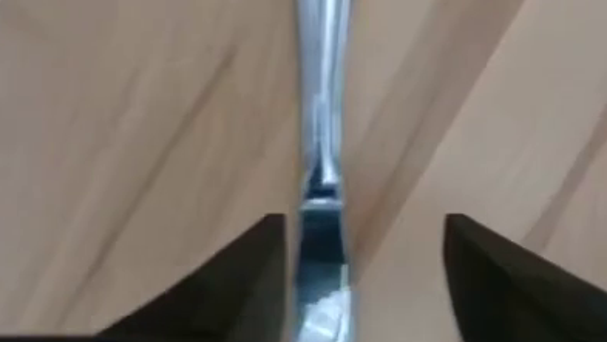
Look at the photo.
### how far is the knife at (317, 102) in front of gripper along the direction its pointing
4.9 centimetres

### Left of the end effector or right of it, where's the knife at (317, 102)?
left

